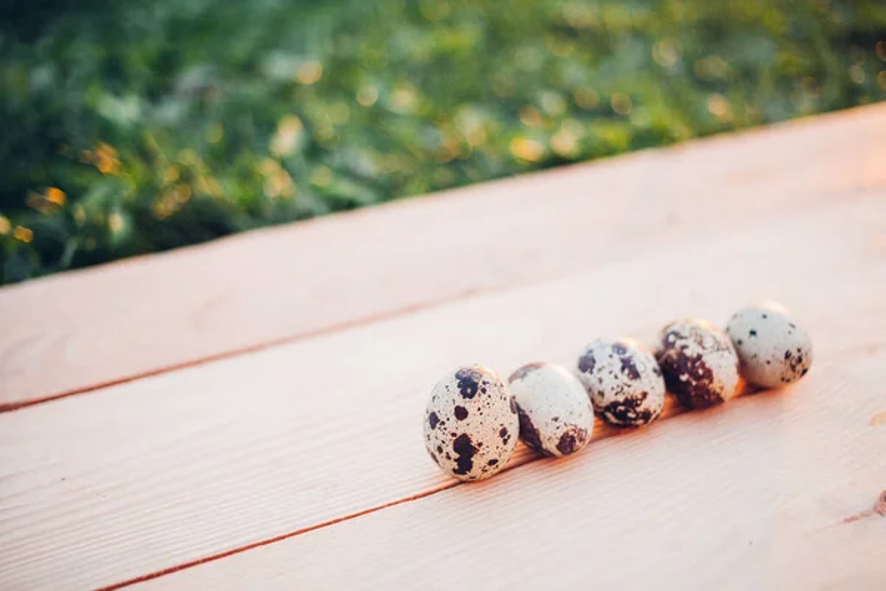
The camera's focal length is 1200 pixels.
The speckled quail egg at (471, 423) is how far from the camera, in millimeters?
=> 337
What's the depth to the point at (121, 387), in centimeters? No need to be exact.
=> 39
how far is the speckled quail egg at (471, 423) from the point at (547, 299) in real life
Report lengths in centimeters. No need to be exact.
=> 11
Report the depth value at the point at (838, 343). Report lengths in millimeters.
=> 396
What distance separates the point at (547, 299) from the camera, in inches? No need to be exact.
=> 17
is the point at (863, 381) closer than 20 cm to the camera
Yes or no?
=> no
